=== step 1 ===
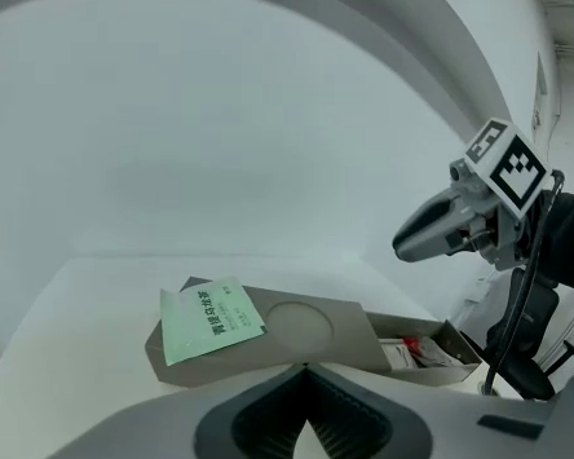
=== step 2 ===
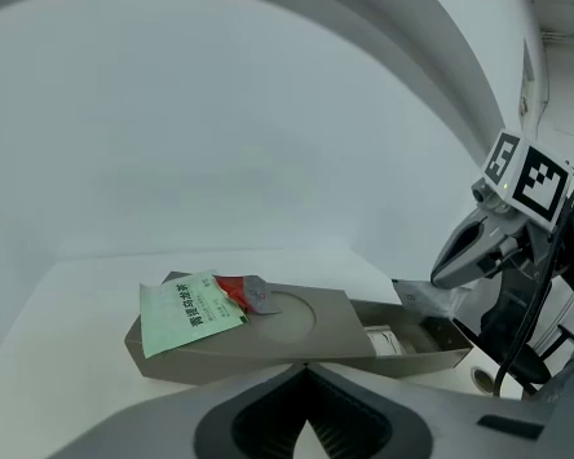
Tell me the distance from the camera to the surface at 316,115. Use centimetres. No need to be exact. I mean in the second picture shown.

approximately 44 cm

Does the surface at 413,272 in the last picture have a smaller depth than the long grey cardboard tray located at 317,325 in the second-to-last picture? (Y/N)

N

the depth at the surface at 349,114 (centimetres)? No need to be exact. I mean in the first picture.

approximately 44 cm

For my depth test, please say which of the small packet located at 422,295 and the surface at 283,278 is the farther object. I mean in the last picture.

the surface at 283,278

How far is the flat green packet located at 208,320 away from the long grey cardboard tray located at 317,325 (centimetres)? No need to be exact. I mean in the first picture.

approximately 12 cm

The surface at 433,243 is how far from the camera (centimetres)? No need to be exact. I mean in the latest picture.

approximately 89 cm

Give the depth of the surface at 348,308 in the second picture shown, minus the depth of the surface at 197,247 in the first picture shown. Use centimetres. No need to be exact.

-20 cm

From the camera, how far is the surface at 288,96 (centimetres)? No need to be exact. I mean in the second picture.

approximately 40 cm

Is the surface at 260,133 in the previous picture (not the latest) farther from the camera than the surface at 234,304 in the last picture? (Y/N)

Y

